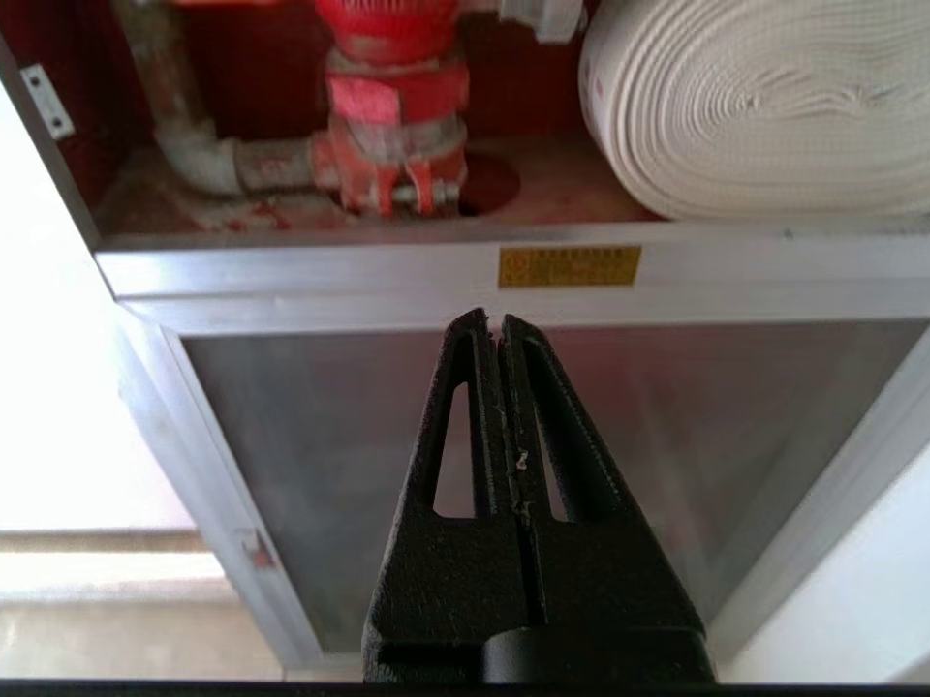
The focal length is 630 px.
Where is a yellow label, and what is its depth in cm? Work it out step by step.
Location: (570, 265)
Opposite edges: (498, 267), (638, 265)
Apparent size = sqrt((638 - 498)**2 + (267 - 265)**2) = 140 px
Physical size ~ 9.4 cm
Distance = focal length * physical size / apparent size = 630 * 9.4 / 140 = 42.3 cm
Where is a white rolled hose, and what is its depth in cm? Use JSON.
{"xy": [816, 96], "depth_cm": 38.6}
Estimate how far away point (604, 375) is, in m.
0.505
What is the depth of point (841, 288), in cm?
43.7
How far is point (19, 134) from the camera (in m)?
0.356
